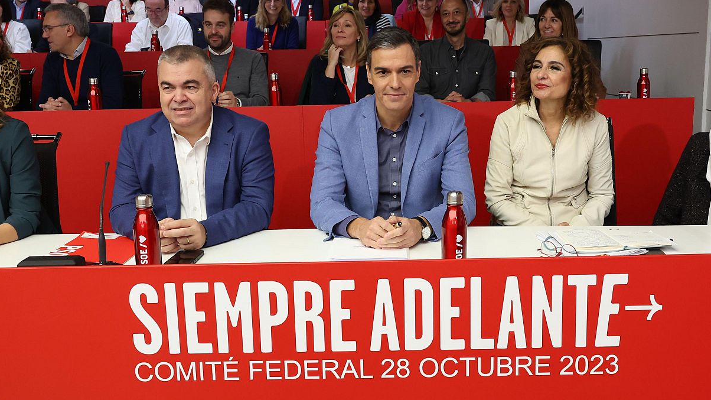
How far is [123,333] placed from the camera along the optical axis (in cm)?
150

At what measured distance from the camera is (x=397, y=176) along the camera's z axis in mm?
2338

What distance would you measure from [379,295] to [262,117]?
2067 mm

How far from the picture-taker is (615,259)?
1.47 m

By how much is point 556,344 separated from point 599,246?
31 cm

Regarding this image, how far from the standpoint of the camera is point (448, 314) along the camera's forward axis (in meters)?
1.49

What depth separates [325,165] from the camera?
2280mm

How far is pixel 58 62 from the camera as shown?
415 cm

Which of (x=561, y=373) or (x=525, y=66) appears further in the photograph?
(x=525, y=66)

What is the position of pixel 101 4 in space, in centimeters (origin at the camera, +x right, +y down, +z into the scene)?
(-352, -271, 925)

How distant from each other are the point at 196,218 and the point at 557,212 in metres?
1.34

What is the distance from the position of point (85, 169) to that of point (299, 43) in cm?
311

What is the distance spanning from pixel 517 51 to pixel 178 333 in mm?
4342

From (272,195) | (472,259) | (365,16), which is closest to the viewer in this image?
(472,259)

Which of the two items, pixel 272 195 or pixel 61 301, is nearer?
pixel 61 301

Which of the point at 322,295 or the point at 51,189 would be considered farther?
the point at 51,189

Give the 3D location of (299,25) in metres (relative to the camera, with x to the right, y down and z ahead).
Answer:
(-0.52, -1.62, 6.17)

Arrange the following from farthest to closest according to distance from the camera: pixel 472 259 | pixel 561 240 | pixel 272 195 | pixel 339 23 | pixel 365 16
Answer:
pixel 365 16 → pixel 339 23 → pixel 272 195 → pixel 561 240 → pixel 472 259

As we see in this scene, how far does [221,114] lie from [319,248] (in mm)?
739

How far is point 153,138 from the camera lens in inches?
87.5

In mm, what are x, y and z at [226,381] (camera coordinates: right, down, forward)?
(-290, 408, 1525)

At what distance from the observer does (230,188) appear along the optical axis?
2.28 metres

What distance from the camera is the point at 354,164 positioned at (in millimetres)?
2289
